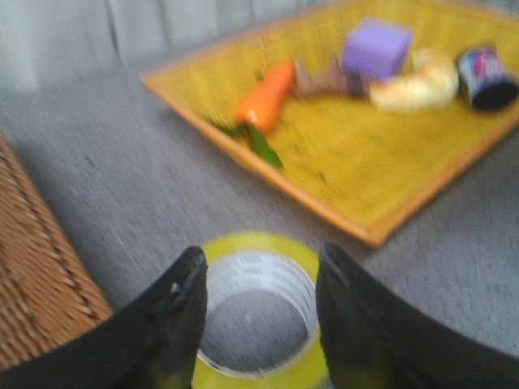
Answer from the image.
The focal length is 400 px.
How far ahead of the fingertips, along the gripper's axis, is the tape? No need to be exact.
15 cm.
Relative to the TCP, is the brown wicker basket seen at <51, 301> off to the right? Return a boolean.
False
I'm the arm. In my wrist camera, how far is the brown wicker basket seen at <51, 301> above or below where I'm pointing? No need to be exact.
9 cm down.
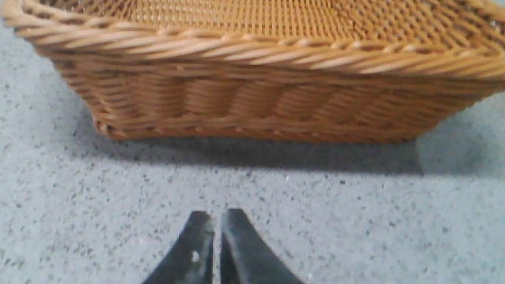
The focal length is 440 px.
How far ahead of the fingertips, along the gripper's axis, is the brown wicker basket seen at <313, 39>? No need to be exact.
9 cm.
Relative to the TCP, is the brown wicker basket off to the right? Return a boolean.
True
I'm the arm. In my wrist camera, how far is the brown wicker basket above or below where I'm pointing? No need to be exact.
4 cm up.
